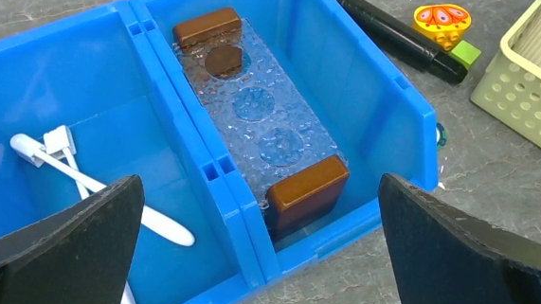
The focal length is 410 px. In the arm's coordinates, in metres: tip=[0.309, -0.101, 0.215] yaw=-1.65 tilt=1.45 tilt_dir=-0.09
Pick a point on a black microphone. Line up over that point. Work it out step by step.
Black microphone: at (411, 47)
Where the gripper would land: (255, 278)
Gap right in the picture ≈ 0.162 m
Gap up in the picture ≈ 0.241 m
Picture right, in the arm's axes = (cos(yaw), sin(yaw)) = (cos(-1.65), sin(-1.65)) = (-0.079, -0.997)
Picture up, in the arm's axes = (-sin(yaw), cos(yaw)) = (0.997, -0.079)
Move = gap right · picture right + gap up · picture up = 0.162 · (-0.079, -0.997) + 0.241 · (0.997, -0.079) = (0.227, -0.181) m
Target = tip + move = (0.309, -0.101) + (0.227, -0.181) = (0.536, -0.282) m
Length of the move = √(0.227² + (-0.181)²) = 0.290 m
Already lined up (within 0.02 m)? 0.290 ≥ 0.02, so no
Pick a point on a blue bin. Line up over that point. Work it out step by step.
Blue bin: at (375, 114)
Where the gripper would land: (255, 278)
Gap right in the picture ≈ 0.096 m
Gap up in the picture ≈ 0.126 m
Picture right, in the arm's axes = (cos(yaw), sin(yaw)) = (cos(-1.65), sin(-1.65)) = (-0.079, -0.997)
Picture up, in the arm's axes = (-sin(yaw), cos(yaw)) = (0.997, -0.079)
Move = gap right · picture right + gap up · picture up = 0.096 · (-0.079, -0.997) + 0.126 · (0.997, -0.079) = (0.118, -0.106) m
Target = tip + move = (0.309, -0.101) + (0.118, -0.106) = (0.427, -0.207) m
Length of the move = √(0.118² + (-0.106)²) = 0.159 m
Already lined up (within 0.02 m)? 0.159 ≥ 0.02, so no
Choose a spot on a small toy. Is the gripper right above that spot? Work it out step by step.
Small toy: at (441, 20)
Where the gripper would land: (255, 278)
Gap right in the picture ≈ 0.200 m
Gap up in the picture ≈ 0.275 m
Picture right, in the arm's axes = (cos(yaw), sin(yaw)) = (cos(-1.65), sin(-1.65)) = (-0.079, -0.997)
Picture up, in the arm's axes = (-sin(yaw), cos(yaw)) = (0.997, -0.079)
Move = gap right · picture right + gap up · picture up = 0.200 · (-0.079, -0.997) + 0.275 · (0.997, -0.079) = (0.258, -0.221) m
Target = tip + move = (0.309, -0.101) + (0.258, -0.221) = (0.567, -0.322) m
Length of the move = √(0.258² + (-0.221)²) = 0.340 m
Lined up (within 0.02 m)? 0.340 ≥ 0.02, so no
